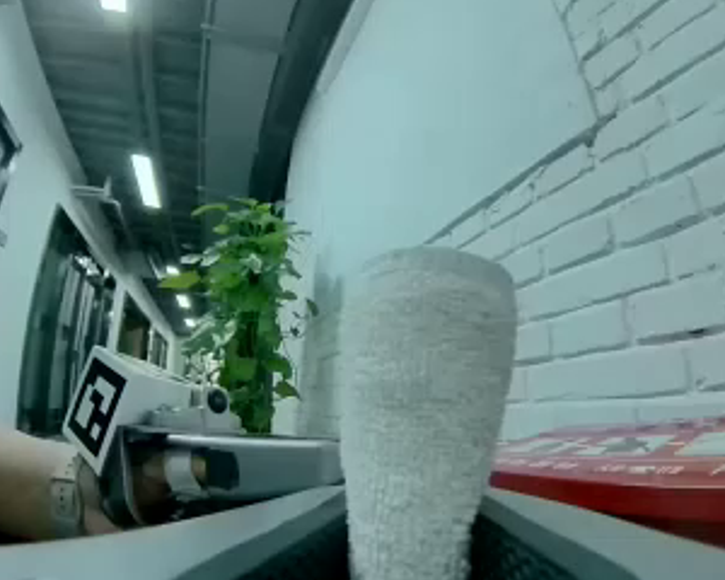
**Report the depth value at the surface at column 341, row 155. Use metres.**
1.686m

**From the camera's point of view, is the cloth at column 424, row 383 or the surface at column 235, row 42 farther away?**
the surface at column 235, row 42

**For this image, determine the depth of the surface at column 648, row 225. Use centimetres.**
35.6cm

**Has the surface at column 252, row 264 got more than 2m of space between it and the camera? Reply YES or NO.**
NO

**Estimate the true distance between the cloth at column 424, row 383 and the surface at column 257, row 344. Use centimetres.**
149.0cm

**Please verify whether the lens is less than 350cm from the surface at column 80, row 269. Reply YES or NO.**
NO

